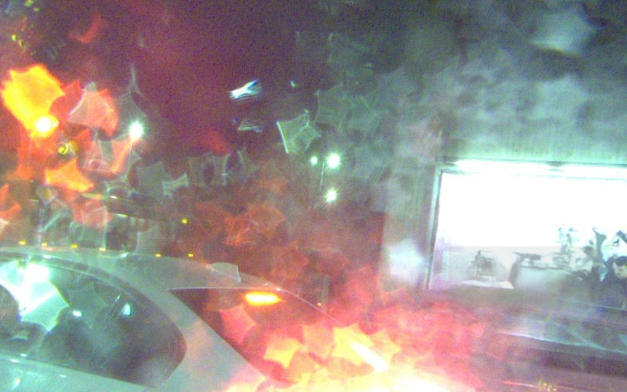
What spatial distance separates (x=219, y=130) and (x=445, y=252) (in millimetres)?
19711

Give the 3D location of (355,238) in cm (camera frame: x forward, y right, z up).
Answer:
(1616, 103, -106)

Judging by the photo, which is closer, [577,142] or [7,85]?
[577,142]

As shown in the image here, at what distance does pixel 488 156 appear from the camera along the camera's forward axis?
36.3ft

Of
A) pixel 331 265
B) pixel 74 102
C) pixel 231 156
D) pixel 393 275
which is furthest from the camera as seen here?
pixel 74 102

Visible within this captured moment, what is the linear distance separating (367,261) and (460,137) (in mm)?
4327

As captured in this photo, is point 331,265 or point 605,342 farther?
point 331,265

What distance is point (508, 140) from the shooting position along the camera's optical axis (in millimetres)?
10956

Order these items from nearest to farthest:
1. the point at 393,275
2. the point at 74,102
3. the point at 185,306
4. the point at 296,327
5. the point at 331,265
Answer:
the point at 185,306 → the point at 296,327 → the point at 393,275 → the point at 331,265 → the point at 74,102

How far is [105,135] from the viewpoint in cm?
7272

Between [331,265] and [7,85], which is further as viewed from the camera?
[7,85]

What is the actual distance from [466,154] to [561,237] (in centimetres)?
203

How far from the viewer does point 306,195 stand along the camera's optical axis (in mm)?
38112

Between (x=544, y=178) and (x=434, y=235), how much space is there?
75.1 inches

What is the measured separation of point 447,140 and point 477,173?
0.80m

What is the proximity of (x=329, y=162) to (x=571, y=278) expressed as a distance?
2972 cm

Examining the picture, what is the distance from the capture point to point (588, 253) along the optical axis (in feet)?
33.3

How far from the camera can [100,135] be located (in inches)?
2887

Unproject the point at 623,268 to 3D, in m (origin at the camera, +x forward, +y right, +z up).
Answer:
(9.91, 4.64, -1.09)

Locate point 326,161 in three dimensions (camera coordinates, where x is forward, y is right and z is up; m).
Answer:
(39.55, 0.69, 1.98)

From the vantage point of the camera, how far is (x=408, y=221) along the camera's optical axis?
11418mm

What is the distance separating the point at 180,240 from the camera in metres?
35.6

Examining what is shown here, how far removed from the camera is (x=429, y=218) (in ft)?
37.0
